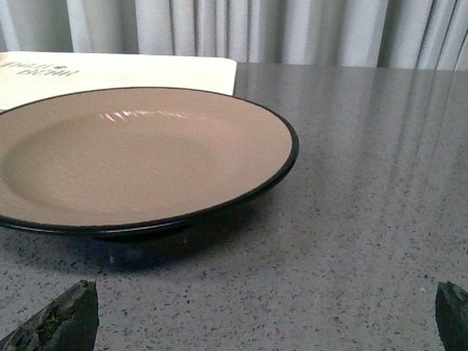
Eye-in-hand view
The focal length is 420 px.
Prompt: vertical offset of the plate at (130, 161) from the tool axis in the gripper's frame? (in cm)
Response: 6.2 centimetres down.

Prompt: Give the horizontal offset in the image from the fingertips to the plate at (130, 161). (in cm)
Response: 8.0 centimetres to the left.

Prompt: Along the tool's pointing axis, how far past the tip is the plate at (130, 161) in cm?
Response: 21.0 centimetres.

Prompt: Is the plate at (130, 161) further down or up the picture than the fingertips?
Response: Up.

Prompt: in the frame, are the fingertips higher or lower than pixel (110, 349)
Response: Higher.

